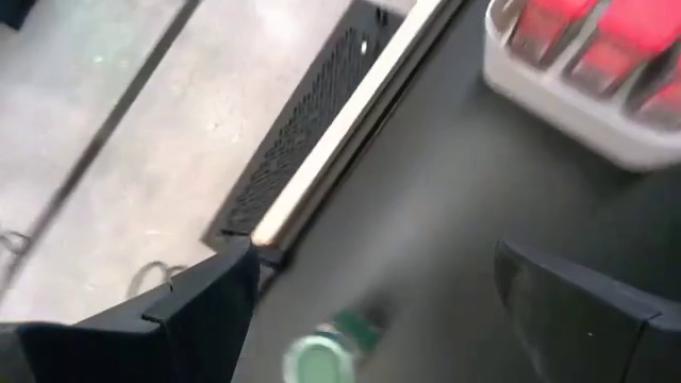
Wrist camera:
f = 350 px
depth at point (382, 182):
14.0in
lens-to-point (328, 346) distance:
8.7in
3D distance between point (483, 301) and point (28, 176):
78.5in
